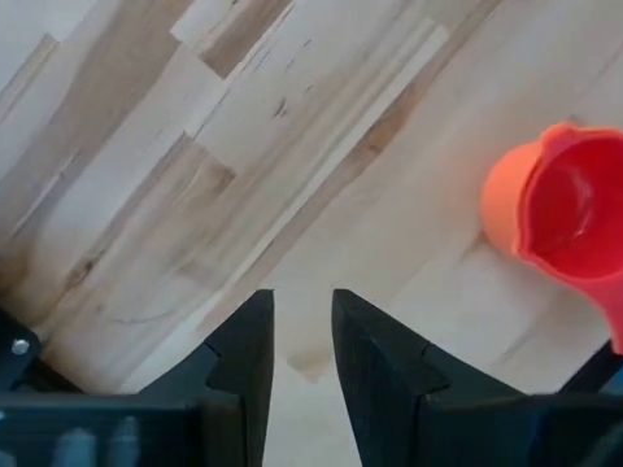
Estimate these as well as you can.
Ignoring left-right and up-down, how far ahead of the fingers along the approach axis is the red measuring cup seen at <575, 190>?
around 164 millimetres

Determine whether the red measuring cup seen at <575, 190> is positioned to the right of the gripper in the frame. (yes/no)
yes

